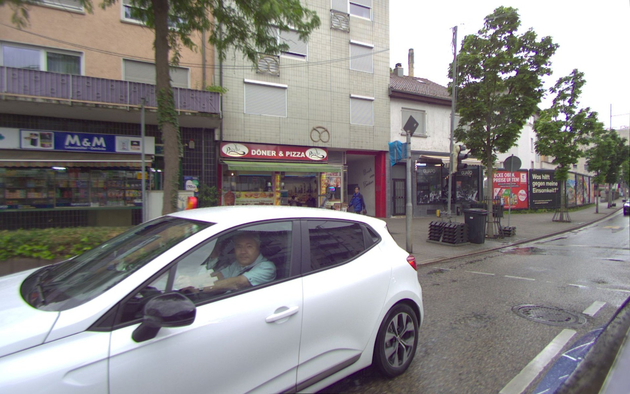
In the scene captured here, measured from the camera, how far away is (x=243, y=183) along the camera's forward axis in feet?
65.0

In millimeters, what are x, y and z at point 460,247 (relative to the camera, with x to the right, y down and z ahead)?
(4272, 1488, 9268)

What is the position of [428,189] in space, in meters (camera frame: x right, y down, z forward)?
(7.05, -0.18, 19.59)

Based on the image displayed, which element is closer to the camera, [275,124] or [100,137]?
[100,137]

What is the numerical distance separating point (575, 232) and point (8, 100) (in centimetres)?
2143

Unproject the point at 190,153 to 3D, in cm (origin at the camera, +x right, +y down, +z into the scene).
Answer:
(-513, -163, 1392)

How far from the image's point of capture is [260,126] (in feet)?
49.1

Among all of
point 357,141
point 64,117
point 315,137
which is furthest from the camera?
point 357,141

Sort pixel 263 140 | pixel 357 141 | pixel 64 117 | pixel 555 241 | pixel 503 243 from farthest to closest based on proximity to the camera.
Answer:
pixel 357 141 > pixel 263 140 > pixel 64 117 > pixel 555 241 > pixel 503 243

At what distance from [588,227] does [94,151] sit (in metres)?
21.6

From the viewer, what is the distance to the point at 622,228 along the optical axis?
47.6 feet

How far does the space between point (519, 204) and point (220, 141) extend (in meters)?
20.6

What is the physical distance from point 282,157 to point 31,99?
9.26 meters

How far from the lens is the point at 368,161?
19.8m

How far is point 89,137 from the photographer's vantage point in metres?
12.3

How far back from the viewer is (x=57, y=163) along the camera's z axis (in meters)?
10.8

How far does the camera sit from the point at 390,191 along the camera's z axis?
18312 mm

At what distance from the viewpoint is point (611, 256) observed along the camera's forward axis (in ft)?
26.9

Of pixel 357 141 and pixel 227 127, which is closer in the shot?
pixel 227 127

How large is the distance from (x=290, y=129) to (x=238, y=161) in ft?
9.88

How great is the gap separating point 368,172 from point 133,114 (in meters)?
12.8

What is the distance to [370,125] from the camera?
1753 cm

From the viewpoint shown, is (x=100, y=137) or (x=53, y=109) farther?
(x=100, y=137)
